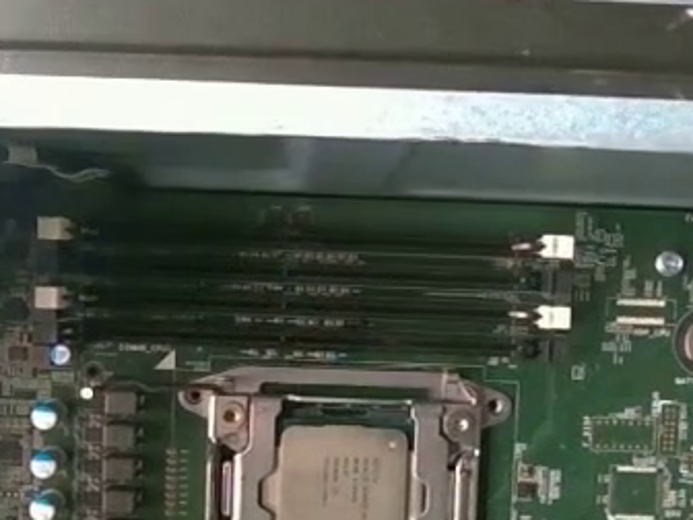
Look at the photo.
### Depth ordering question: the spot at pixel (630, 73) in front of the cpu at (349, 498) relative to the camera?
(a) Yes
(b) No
(a)

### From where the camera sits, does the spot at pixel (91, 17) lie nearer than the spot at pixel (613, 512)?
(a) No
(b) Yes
(b)

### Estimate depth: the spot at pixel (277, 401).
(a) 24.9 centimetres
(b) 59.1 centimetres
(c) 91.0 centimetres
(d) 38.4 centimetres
(a)

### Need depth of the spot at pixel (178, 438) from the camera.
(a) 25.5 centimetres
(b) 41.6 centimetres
(a)

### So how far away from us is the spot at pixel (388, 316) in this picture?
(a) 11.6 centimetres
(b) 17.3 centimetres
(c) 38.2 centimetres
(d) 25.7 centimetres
(d)

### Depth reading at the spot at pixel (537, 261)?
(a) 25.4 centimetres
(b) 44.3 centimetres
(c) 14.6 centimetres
(a)

